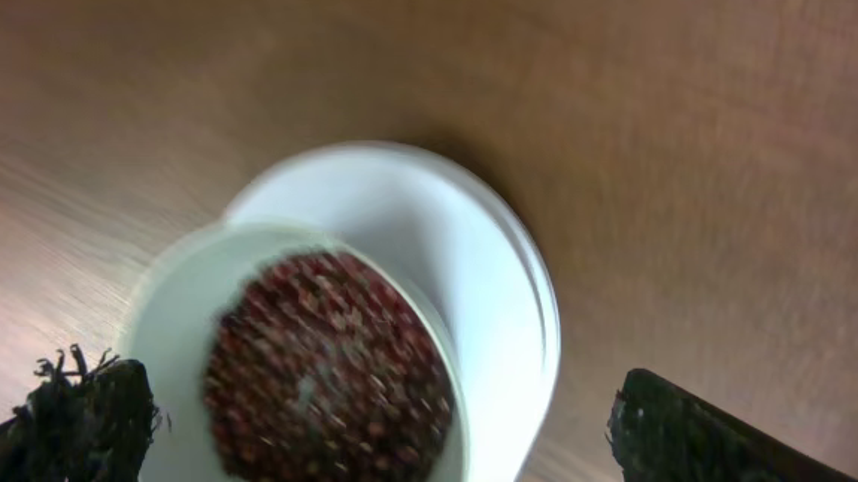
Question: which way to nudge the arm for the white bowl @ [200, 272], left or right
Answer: left

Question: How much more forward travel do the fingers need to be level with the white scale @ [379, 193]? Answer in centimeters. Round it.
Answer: 9 cm

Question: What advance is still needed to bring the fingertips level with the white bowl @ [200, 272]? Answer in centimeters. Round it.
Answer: 7 cm

